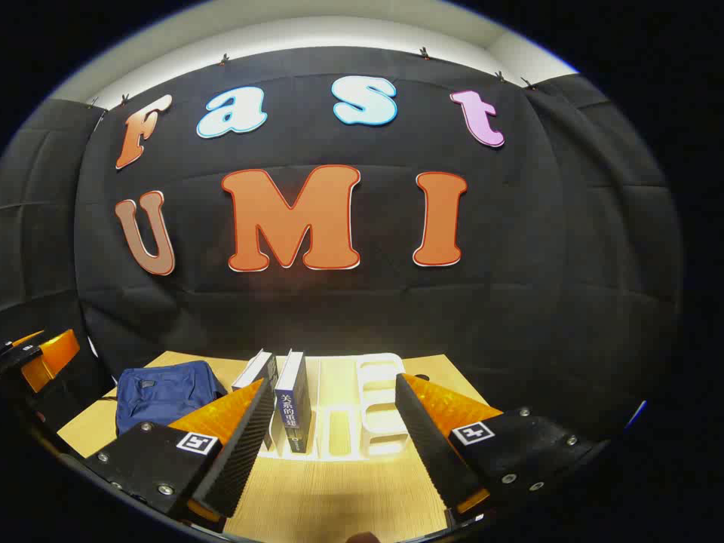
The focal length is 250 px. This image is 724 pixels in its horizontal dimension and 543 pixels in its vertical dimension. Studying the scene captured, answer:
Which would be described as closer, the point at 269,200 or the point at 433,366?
the point at 269,200

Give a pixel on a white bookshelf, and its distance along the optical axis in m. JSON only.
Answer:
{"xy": [377, 411], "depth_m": 0.399}

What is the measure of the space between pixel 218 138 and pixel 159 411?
82.9 centimetres

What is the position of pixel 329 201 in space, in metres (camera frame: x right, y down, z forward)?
(-0.080, -0.210, 0.612)

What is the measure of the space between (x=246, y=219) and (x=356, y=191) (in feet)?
1.011

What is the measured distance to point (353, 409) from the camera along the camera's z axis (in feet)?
1.740

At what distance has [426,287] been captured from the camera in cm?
74.2

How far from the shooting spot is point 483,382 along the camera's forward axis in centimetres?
83.6

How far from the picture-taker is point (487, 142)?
0.647 metres

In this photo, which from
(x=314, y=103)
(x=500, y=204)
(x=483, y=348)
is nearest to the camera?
(x=314, y=103)

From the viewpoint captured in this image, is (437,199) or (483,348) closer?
(437,199)

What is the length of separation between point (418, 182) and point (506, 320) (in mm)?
660

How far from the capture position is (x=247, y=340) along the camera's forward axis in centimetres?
69.1

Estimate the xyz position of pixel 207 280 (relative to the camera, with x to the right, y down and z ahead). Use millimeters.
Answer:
(-455, 27, 615)

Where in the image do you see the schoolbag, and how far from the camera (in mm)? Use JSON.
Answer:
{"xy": [163, 394], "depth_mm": 369}

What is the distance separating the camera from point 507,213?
72.1 centimetres

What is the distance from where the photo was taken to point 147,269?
0.548 metres

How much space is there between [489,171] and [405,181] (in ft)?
1.076

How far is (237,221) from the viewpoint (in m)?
0.578
